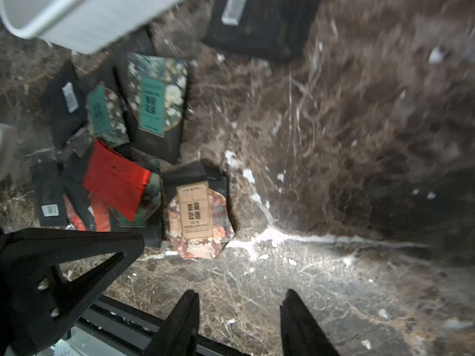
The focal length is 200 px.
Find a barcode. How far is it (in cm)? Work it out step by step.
Location: (72, 104)
Edges: (66, 84), (74, 111)
Apparent span = sqrt((74 - 66)^2 + (111 - 84)^2) = 28 px
Physical span: about 3.7 cm
Distance from the camera = focal length * physical span / apparent span = 200 * 3.7 / 28 = 26.4 cm
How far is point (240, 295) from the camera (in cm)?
18.7
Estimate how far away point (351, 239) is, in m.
0.146
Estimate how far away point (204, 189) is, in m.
0.190
